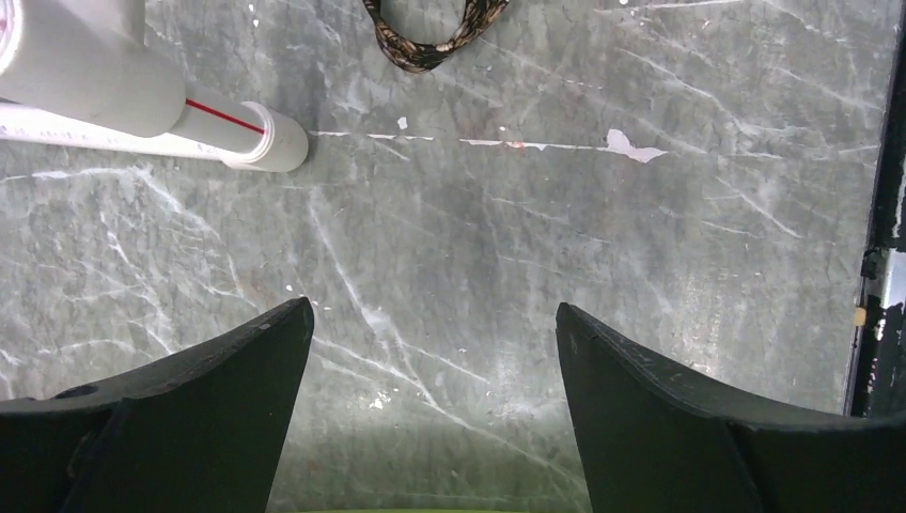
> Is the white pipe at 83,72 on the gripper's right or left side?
The lateral correction needed for the white pipe at 83,72 is to the left.
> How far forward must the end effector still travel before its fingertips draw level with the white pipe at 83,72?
The white pipe at 83,72 lies ahead of the gripper tips, along the gripper axis, by 5.1 centimeters.
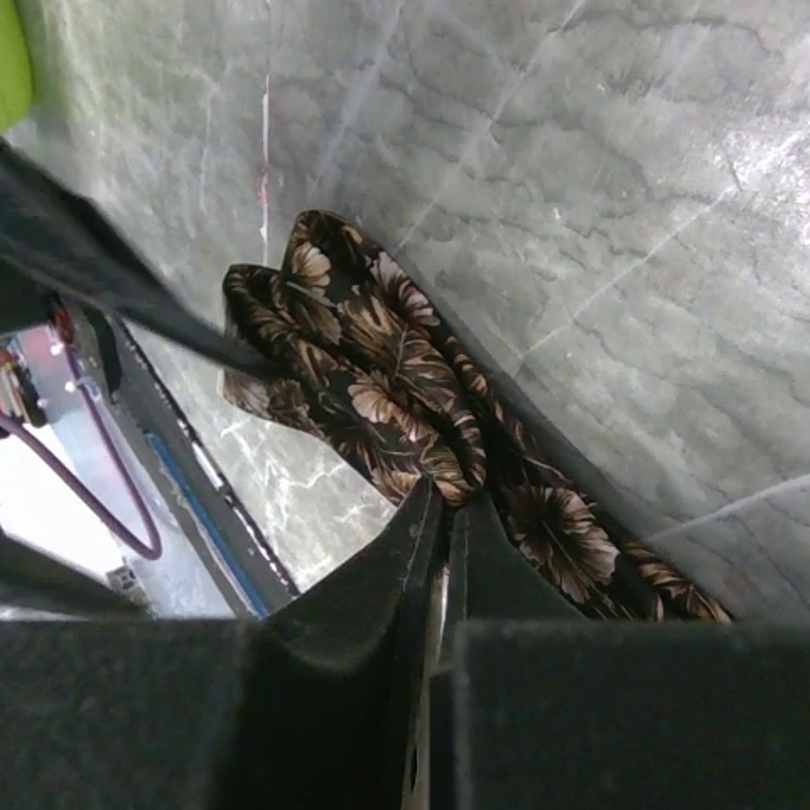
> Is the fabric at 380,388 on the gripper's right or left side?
The lateral correction needed for the fabric at 380,388 is to the left.
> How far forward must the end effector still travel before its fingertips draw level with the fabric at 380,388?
The fabric at 380,388 lies ahead of the gripper tips, along the gripper axis, by 1.7 centimeters.
